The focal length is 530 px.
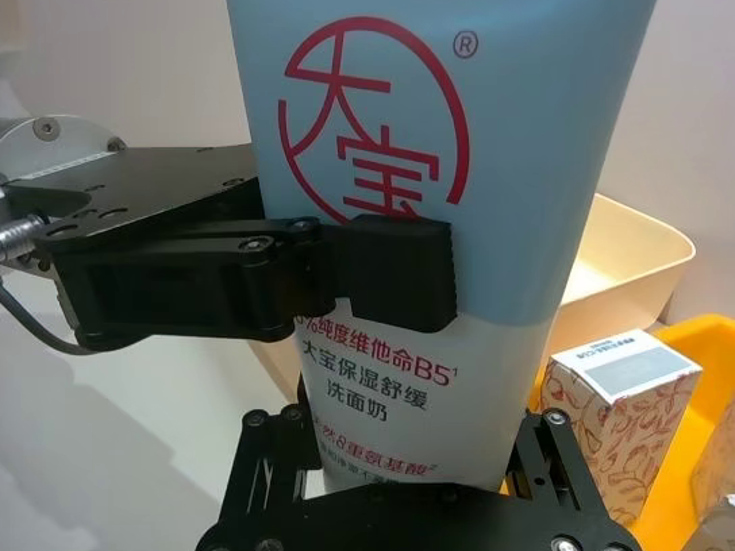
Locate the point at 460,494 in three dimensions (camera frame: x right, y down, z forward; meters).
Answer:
(0.021, 0.049, 0.119)

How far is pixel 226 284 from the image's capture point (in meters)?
0.092

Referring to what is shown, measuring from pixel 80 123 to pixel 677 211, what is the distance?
44.8cm

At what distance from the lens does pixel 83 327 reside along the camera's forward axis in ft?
0.348

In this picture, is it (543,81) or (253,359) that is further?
(253,359)

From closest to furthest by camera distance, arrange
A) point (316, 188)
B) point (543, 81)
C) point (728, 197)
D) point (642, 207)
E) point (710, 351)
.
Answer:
point (543, 81), point (316, 188), point (710, 351), point (728, 197), point (642, 207)

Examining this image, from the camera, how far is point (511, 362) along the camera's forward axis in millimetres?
101

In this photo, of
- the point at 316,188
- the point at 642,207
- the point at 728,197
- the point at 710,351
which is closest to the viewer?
the point at 316,188

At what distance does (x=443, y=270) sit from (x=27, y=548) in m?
0.261

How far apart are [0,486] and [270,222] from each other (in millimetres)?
263

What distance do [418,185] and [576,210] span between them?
25mm

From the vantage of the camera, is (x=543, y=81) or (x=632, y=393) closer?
(x=543, y=81)

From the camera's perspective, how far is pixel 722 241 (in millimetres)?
417

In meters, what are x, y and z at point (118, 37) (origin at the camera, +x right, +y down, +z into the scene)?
(-0.258, -0.247, 0.544)

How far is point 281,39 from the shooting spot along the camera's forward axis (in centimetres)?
8.2

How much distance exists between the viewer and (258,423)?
14.7 cm

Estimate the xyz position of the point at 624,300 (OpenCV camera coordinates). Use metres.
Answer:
(0.180, 0.018, 0.369)

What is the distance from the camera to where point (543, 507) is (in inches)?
4.58

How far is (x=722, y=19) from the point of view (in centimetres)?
38.7

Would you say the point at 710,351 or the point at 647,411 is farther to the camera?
the point at 710,351

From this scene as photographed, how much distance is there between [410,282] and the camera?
0.090 m

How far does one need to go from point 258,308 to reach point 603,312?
1.044ft

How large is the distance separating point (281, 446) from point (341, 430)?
25 mm
